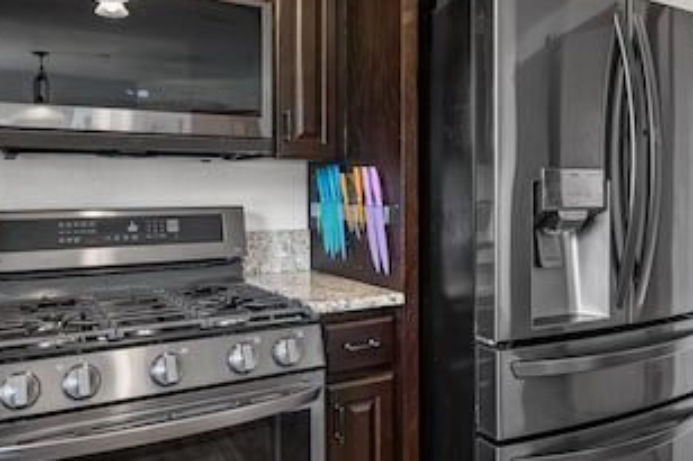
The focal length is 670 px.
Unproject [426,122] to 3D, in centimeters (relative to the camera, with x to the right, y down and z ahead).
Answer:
(24, -33, 197)

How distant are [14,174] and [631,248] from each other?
1819 millimetres

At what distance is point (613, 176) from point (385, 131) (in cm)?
67

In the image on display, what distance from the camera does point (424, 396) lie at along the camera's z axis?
79.7 inches

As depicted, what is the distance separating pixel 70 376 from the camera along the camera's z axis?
1.45 metres

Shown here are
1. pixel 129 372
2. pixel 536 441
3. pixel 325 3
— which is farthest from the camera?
pixel 325 3

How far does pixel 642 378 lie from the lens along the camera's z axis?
1.97 m

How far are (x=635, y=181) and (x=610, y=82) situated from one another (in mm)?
296

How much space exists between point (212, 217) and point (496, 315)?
968mm

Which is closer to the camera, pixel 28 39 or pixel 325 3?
pixel 28 39

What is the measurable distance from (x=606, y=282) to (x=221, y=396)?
1.08 meters

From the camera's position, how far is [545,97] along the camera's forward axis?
1.77 m

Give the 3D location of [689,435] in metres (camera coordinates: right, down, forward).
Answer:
(1.07, 0.63, 2.09)

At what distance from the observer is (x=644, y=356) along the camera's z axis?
1.96m

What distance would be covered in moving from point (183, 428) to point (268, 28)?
3.81 ft

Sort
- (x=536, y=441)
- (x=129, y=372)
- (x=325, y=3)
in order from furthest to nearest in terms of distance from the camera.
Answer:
(x=325, y=3) → (x=536, y=441) → (x=129, y=372)

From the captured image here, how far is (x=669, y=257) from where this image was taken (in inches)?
78.7

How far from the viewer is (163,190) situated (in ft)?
7.37

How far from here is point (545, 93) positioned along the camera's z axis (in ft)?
5.81

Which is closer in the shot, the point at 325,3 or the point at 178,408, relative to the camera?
the point at 178,408

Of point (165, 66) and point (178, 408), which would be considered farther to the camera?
point (165, 66)

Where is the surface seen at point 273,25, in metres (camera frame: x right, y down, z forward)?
(-0.22, -0.64, 2.05)

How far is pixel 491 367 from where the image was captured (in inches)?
70.2
